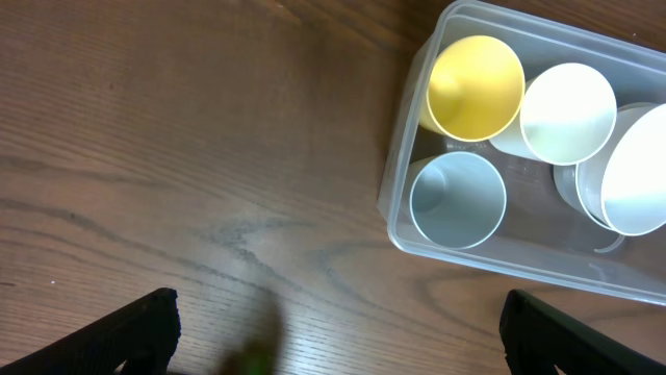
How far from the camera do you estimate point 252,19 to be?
0.31 metres

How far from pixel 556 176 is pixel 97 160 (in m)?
0.45

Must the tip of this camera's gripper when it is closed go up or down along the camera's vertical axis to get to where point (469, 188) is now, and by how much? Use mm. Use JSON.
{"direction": "up", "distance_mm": 34}

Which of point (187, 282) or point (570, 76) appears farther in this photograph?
point (187, 282)

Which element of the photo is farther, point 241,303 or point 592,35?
point 241,303

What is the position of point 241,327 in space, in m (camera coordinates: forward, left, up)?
(0.346, 0.096, -0.144)

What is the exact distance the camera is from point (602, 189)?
10.87 inches

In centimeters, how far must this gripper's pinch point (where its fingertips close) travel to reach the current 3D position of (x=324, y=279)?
26.0

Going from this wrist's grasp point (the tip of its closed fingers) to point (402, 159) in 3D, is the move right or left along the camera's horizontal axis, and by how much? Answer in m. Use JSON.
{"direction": "right", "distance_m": 0.050}

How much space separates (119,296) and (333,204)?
0.23 m

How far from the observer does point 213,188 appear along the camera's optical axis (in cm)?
32.8

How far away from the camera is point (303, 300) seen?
0.35 metres

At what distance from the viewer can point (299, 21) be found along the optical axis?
1.039ft

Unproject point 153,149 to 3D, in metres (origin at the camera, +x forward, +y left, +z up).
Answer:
(0.319, 0.173, 0.036)

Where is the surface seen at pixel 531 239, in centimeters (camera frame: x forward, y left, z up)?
(36.1, -21.0, -5.5)

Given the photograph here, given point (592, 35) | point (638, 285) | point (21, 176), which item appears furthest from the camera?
point (638, 285)

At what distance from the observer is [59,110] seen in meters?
0.31

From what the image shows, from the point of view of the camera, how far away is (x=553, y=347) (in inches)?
2.72

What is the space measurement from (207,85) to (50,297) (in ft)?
0.84

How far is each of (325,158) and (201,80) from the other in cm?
13.7

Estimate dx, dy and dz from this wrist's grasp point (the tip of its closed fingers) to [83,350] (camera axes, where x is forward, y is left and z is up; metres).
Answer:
(-0.030, 0.048, 0.002)

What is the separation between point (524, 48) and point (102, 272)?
42.7cm

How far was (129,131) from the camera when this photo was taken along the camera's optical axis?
0.32 m

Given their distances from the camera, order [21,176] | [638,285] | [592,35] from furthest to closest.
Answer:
[638,285] > [21,176] > [592,35]

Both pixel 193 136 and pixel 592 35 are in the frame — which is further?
pixel 193 136

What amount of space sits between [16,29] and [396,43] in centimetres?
34.3

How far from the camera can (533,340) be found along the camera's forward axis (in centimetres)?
7.6
